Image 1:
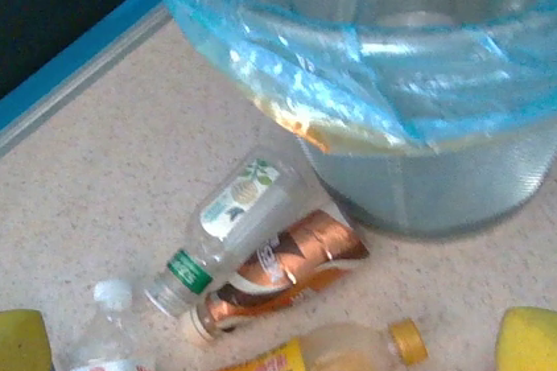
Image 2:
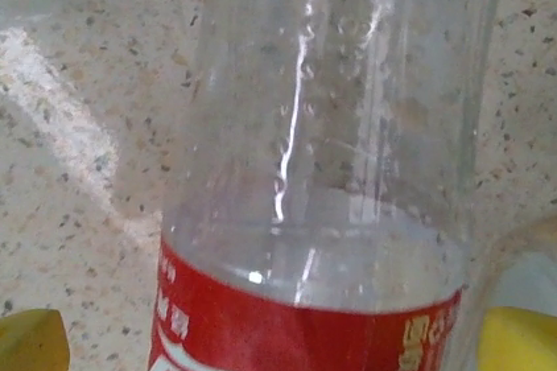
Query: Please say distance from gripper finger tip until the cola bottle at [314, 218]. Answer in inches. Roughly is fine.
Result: 1 inch.
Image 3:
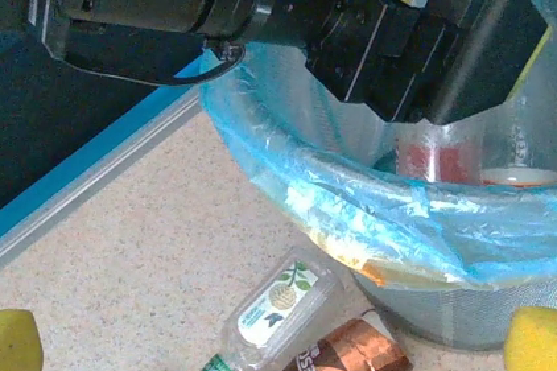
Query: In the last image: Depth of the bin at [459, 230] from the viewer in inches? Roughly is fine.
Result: 8 inches.
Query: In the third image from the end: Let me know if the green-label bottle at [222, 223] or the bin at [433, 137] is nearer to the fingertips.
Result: The bin.
